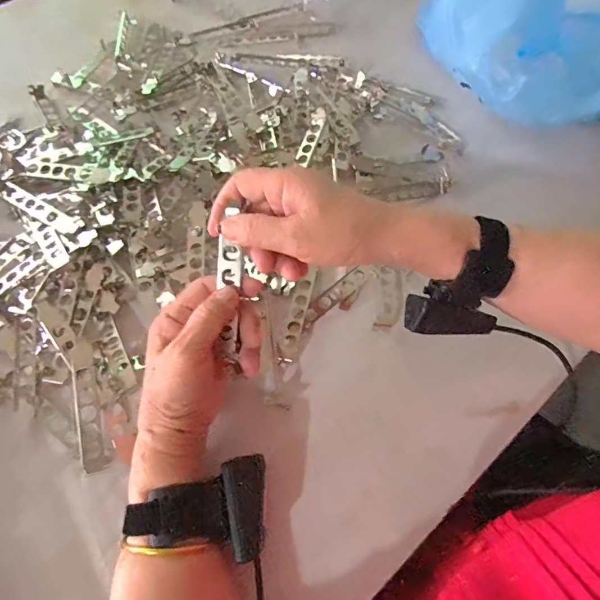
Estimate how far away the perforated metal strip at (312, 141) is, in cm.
48.5
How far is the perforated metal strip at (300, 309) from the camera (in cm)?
40.7
